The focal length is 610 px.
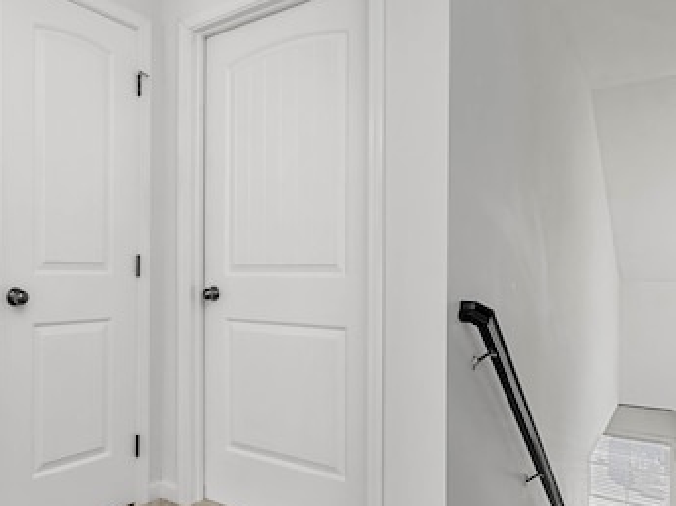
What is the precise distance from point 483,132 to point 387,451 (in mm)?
1189

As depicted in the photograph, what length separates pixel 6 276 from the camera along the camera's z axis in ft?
6.47

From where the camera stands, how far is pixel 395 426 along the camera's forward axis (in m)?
2.04

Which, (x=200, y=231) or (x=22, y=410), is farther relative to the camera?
(x=200, y=231)

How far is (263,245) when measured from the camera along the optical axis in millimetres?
2440

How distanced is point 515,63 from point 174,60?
57.7 inches

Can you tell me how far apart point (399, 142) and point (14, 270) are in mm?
1382

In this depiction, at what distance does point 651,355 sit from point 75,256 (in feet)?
20.7

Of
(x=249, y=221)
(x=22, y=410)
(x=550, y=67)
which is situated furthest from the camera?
(x=550, y=67)

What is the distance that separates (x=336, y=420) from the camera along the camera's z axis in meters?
2.27

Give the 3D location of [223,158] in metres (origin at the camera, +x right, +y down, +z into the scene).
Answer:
(-0.49, -0.40, 2.55)

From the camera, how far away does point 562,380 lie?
153 inches

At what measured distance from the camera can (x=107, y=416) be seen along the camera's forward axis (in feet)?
7.70

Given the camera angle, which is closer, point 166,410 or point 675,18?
point 166,410

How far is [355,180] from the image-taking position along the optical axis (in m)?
2.25

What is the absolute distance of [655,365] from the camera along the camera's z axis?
6822mm

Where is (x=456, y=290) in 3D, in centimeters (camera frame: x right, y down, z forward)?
(37, 12, 206)

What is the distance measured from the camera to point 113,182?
2.39 m

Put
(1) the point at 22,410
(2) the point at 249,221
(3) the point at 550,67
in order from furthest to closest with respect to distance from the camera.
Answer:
(3) the point at 550,67 → (2) the point at 249,221 → (1) the point at 22,410

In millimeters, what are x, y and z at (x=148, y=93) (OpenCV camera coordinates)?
(-815, -681, 2552)

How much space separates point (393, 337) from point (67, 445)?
4.20 feet

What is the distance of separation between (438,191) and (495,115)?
0.69 m
